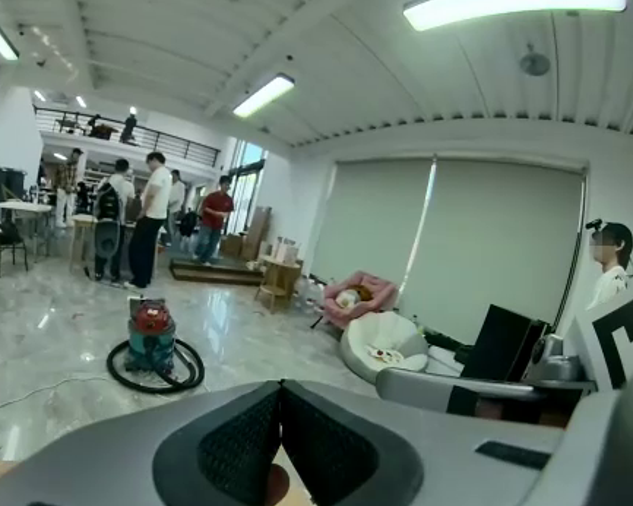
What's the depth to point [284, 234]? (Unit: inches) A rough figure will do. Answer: 170 inches from the camera.
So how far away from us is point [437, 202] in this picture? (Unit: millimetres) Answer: 2615 millimetres from the camera.
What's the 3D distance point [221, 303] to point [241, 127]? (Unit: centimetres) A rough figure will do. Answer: About 308 centimetres, straight-line.
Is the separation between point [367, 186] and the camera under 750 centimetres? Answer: yes
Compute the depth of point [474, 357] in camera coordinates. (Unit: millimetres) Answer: Maybe 1477 millimetres.
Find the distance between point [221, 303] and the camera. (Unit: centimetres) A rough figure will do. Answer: Roughly 265 centimetres.
